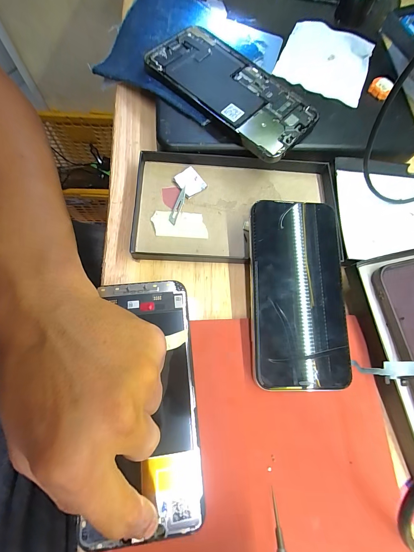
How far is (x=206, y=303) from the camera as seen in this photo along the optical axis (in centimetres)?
20.4

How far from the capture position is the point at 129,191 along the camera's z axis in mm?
228

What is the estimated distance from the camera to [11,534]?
11.26 inches

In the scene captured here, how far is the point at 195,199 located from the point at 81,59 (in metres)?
0.55

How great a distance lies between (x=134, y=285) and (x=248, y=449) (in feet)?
0.46

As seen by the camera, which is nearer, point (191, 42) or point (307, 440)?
point (307, 440)

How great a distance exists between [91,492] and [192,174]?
22.5 cm

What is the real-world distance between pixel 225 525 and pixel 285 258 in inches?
6.93

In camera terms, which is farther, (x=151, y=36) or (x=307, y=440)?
(x=151, y=36)

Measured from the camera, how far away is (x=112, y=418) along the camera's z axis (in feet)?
0.36

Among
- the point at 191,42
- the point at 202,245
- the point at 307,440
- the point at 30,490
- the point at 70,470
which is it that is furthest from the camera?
the point at 30,490

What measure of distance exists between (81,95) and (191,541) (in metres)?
0.82

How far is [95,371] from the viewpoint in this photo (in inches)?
4.73

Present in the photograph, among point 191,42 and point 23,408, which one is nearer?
point 23,408

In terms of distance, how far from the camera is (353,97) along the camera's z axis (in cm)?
29.7

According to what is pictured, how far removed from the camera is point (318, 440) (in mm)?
174

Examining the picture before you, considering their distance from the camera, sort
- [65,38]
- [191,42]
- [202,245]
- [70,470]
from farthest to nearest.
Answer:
[65,38] > [191,42] > [202,245] > [70,470]

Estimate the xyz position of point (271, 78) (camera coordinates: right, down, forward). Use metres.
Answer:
(0.061, -0.187, 0.240)

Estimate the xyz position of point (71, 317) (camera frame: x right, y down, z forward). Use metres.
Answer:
(-0.072, 0.022, 0.136)

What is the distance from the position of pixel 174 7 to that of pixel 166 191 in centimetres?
19.9

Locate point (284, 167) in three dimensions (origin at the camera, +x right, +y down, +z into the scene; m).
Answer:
(0.072, -0.101, 0.238)

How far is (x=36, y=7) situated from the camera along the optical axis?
18.55 inches

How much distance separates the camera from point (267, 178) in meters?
0.24
